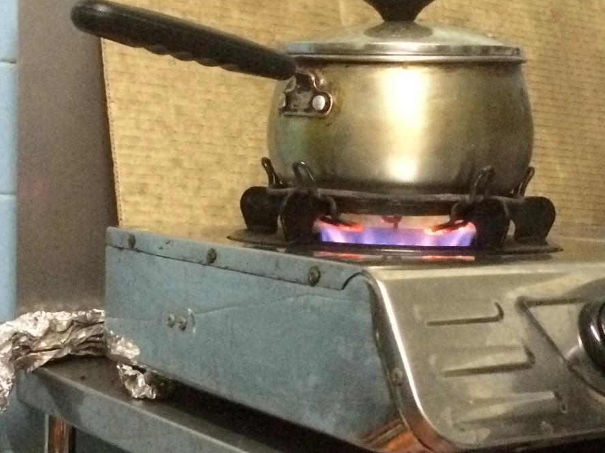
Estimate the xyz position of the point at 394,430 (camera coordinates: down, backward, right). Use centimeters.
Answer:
(12, -65, 5)

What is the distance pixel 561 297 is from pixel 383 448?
0.15m

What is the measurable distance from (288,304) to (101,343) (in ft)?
1.33

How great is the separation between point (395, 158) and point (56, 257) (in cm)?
43

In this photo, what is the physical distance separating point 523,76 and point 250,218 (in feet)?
0.83

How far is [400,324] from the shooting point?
646 mm

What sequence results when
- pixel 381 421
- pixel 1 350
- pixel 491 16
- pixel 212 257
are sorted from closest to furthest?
pixel 381 421
pixel 212 257
pixel 1 350
pixel 491 16

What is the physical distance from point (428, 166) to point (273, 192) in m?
0.14

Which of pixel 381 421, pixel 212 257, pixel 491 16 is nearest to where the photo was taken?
pixel 381 421

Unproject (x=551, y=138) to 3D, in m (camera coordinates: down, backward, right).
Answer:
(-0.11, -1.41, 0.30)

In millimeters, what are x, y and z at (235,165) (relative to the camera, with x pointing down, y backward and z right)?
(-61, -1191, -67)

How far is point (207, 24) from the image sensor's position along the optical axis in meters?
1.20

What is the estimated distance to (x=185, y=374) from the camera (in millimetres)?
864

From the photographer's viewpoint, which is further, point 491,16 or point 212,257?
point 491,16

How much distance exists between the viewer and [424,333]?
65 cm

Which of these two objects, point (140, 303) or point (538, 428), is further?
point (140, 303)

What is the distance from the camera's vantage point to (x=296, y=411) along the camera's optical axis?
0.73 m

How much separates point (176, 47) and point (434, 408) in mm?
331

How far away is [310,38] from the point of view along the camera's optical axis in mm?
920

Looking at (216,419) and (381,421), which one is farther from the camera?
(216,419)

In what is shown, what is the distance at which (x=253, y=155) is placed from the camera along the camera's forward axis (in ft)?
3.96

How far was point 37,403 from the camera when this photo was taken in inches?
41.3

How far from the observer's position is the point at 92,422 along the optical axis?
0.96m
